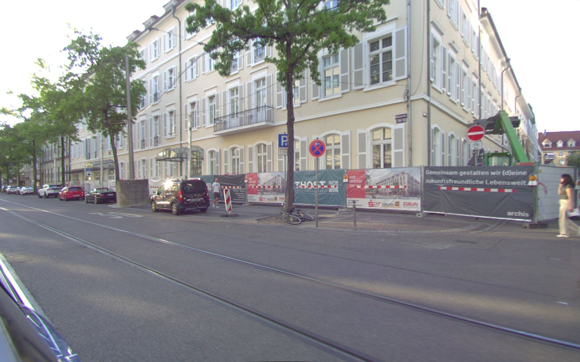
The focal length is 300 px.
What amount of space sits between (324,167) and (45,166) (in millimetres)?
68919

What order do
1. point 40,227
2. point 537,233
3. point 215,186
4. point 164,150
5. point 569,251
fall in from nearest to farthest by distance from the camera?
1. point 569,251
2. point 537,233
3. point 40,227
4. point 215,186
5. point 164,150

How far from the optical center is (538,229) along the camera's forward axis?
30.1ft

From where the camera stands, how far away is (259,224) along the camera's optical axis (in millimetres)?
11091

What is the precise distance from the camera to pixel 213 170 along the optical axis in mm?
22992

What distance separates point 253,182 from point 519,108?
4829 centimetres

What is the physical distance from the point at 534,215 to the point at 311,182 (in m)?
9.01

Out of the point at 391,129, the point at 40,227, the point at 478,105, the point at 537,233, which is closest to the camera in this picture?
the point at 537,233

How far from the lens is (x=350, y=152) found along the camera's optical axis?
14.8m

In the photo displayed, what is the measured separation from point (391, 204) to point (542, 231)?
5061 mm

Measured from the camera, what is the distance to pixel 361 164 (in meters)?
14.4

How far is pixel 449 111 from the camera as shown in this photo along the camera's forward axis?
1538 cm

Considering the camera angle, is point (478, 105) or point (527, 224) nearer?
point (527, 224)

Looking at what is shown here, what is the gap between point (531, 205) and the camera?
31.7 ft

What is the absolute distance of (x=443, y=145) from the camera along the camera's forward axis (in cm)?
1461

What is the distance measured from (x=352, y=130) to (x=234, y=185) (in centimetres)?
859

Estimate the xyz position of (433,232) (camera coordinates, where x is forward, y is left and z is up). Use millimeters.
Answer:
(8716, -4267, -1476)

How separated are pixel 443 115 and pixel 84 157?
156ft

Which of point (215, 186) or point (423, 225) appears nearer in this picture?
point (423, 225)

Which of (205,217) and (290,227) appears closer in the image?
(290,227)

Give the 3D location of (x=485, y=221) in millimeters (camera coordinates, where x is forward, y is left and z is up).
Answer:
(10720, -7131, -1450)

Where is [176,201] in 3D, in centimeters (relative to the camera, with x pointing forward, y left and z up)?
(1528, 551, -103)

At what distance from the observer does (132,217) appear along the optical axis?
13.8 m
